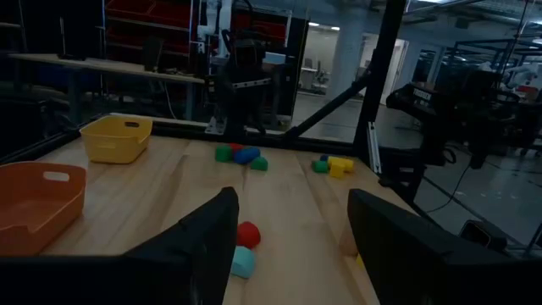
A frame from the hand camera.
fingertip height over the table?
The drop is 0.193m.
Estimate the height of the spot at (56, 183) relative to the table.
Its height is 0.034m.
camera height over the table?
It's 0.248m up.
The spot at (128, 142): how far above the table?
Its height is 0.043m.
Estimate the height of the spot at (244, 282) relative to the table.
Its height is 0.000m.
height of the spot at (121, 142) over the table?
Its height is 0.044m.
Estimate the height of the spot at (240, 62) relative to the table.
Its height is 0.215m.
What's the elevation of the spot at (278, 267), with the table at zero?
It's 0.000m up.
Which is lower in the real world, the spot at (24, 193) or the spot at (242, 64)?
It's the spot at (24, 193).
